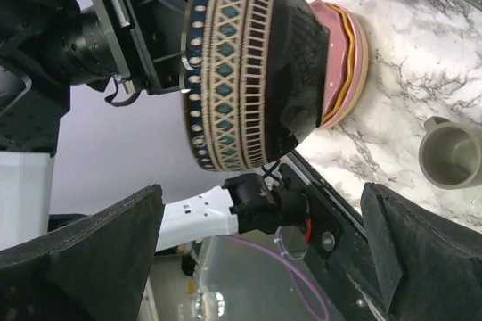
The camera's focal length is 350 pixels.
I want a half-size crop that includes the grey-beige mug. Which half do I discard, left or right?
left

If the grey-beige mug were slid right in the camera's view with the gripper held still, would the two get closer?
no

